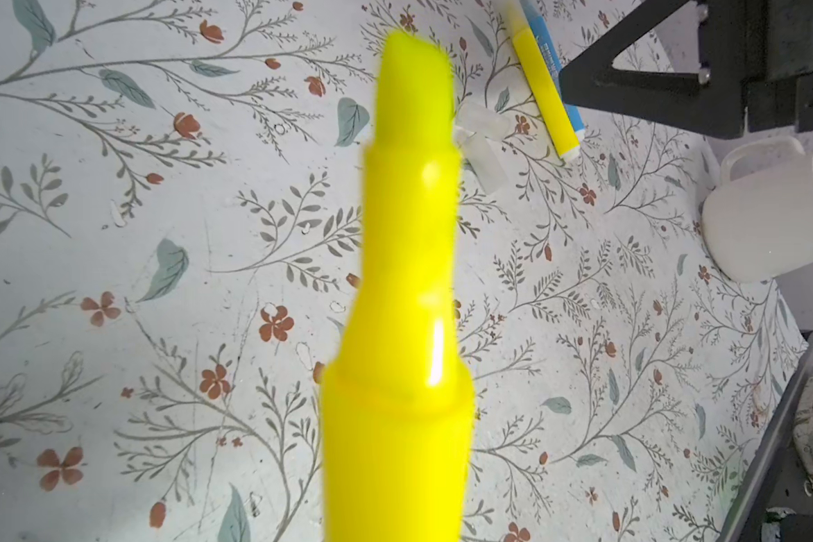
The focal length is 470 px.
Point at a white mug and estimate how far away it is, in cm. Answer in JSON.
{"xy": [777, 217], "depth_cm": 40.2}
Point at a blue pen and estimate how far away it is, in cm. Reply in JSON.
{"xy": [528, 6], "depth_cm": 35.3}
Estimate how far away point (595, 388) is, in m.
0.31
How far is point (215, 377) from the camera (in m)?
0.19
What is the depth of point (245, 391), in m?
0.19
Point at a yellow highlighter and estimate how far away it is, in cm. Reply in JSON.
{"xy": [398, 388], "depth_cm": 4.6}
